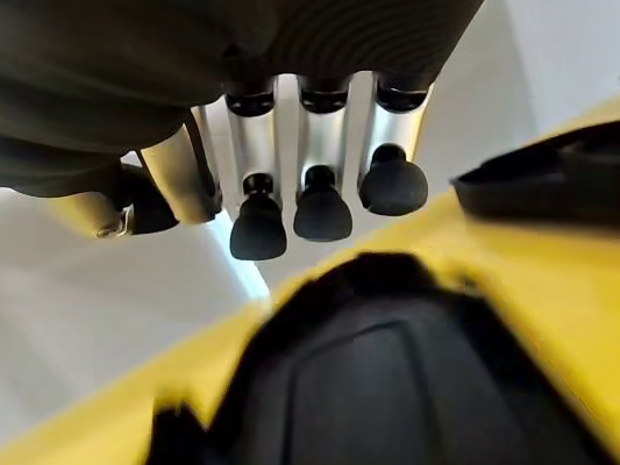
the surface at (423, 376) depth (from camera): 13.3 centimetres
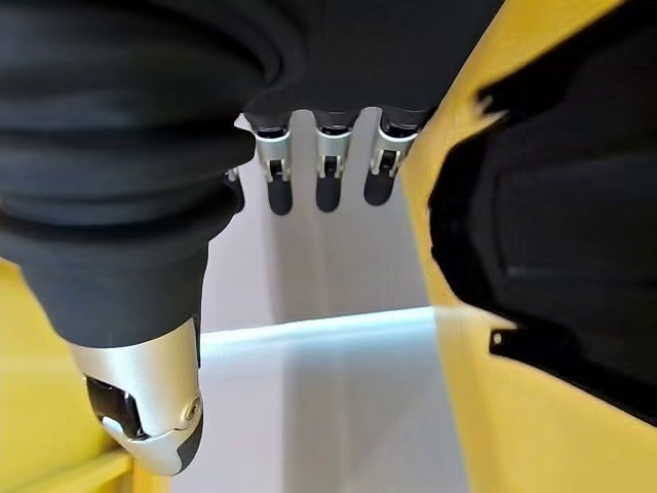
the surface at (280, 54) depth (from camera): 6.1 centimetres
